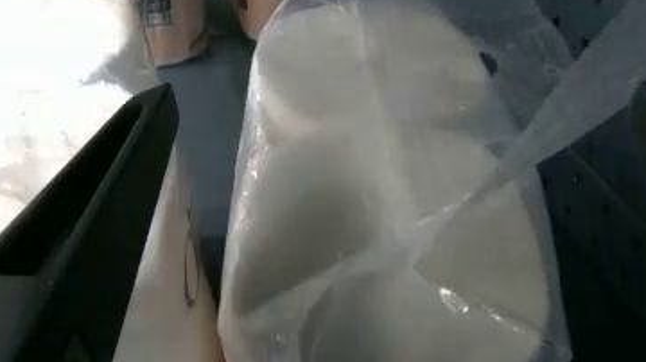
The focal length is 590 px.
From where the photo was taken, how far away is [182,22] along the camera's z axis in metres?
0.431

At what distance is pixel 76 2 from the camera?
0.196 m

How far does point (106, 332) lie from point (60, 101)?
0.092 metres

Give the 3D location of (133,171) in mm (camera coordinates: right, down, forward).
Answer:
(-32, -2, 100)

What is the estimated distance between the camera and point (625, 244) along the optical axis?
0.956 ft

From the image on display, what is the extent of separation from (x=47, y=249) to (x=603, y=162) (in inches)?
10.96

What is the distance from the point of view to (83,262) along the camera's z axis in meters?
0.083

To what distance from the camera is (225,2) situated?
1.700 ft

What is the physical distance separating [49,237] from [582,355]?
265 mm

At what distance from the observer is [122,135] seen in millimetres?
104

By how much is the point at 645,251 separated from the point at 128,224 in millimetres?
263

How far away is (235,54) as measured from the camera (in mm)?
471

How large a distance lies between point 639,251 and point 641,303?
26 millimetres

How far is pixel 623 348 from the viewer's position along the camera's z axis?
280 mm

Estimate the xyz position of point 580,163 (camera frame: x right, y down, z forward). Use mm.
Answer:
(141, -9, 312)

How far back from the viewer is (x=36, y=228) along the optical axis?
8.6 centimetres

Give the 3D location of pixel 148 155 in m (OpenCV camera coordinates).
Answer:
(-0.031, -0.005, 0.106)

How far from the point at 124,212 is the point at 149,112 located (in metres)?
0.021
